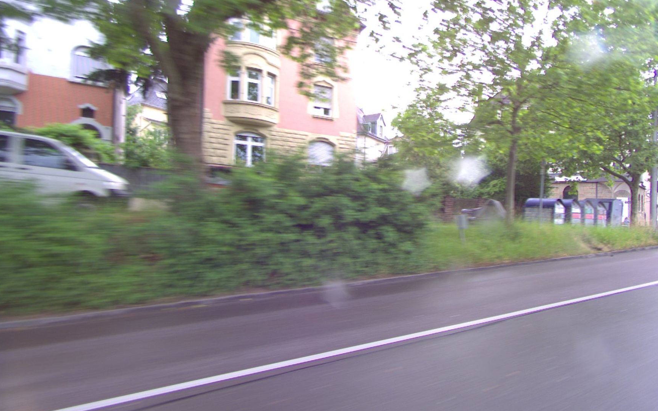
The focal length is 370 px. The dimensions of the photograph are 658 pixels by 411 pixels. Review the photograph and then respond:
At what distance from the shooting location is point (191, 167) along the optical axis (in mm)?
7431

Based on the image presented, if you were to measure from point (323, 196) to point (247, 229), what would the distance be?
1.56m

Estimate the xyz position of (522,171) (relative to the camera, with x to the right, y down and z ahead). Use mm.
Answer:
(13811, -2331, 26152)

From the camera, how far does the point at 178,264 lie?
6203 millimetres

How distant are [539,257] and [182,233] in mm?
10305

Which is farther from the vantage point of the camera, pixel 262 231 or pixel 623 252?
pixel 623 252

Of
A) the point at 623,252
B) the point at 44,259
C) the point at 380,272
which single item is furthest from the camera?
the point at 623,252

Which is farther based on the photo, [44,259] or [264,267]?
[264,267]

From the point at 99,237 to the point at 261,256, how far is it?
103 inches

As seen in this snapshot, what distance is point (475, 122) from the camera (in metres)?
11.1

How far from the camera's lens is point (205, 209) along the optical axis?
22.7 feet

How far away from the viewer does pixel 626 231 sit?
51.9ft

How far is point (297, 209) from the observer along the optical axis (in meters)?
7.65

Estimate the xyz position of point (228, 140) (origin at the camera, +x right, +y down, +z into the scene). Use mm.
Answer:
(-5492, -3432, 20781)

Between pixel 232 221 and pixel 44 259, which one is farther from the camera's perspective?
pixel 232 221

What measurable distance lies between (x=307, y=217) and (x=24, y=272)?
14.6 feet

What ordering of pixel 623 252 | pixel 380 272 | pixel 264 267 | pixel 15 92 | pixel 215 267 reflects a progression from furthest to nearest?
pixel 15 92 → pixel 623 252 → pixel 380 272 → pixel 264 267 → pixel 215 267

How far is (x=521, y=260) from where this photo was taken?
10833 mm

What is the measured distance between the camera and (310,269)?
294 inches

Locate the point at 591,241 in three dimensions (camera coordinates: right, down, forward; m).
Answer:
(10.08, 1.33, 13.92)

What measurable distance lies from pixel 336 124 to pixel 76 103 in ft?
46.6

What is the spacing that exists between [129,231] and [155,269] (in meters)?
0.72

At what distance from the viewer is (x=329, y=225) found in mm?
7907
